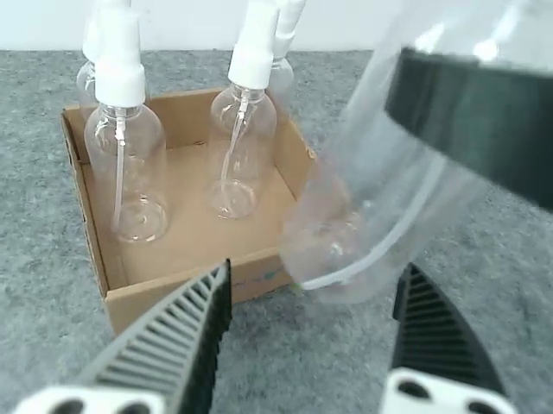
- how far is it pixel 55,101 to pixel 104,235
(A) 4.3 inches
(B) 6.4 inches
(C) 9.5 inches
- B
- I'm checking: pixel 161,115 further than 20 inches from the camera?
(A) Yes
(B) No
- B
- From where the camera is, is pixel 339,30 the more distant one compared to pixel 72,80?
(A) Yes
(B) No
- A
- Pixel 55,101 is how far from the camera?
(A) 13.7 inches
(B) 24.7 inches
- A
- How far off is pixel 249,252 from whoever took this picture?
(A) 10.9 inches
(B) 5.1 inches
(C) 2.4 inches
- A
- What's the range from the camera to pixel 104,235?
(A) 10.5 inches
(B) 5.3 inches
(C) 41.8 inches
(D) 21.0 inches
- A
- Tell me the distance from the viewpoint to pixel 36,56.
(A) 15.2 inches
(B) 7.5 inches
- A
